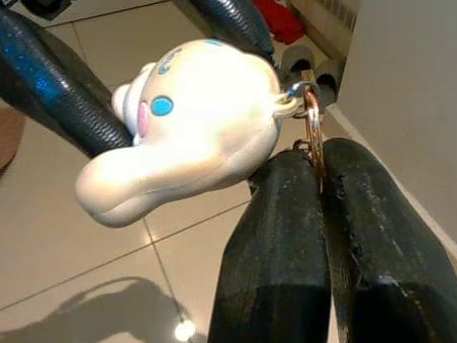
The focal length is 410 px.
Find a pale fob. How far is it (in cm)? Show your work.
Pixel: (201, 109)
Opposite edges: (77, 193), (275, 74)
Apparent size = √((275 - 77)² + (193 - 74)²) = 231 px
Real size ≈ 5.1 cm
Depth = focal length · real size / apparent size = 410 · 5.1 / 231 = 9.1 cm
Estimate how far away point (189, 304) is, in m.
0.828
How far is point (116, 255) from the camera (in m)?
0.879
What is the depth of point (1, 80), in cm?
10.5
